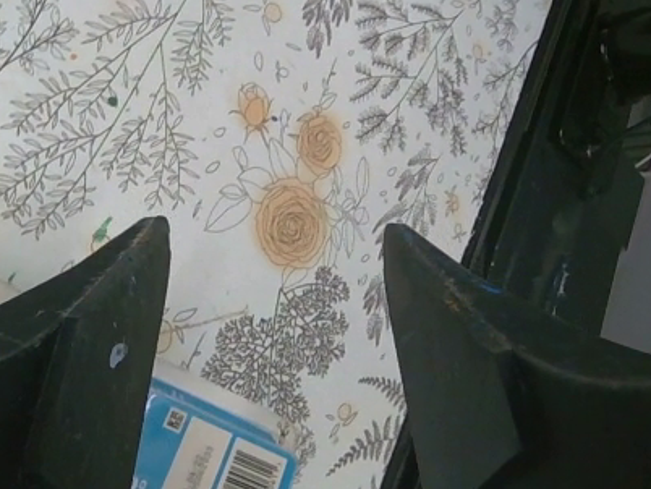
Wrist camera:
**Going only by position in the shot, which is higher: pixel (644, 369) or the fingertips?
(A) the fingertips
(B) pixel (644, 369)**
A

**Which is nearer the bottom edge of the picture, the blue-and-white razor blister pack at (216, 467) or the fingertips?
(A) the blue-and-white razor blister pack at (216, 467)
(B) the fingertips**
A

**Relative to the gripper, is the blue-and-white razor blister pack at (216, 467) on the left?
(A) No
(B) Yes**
B

